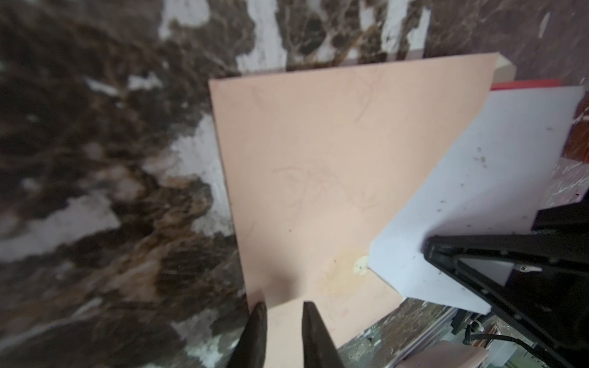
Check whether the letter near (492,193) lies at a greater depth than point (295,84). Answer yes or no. Yes.
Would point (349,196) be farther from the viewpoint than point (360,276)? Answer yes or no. No.
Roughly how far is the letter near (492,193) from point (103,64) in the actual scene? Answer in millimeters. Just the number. 154
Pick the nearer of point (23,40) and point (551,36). point (23,40)
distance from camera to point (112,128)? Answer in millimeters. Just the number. 45
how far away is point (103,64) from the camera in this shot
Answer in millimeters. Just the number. 40
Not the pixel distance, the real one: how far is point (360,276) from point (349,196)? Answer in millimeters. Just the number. 54
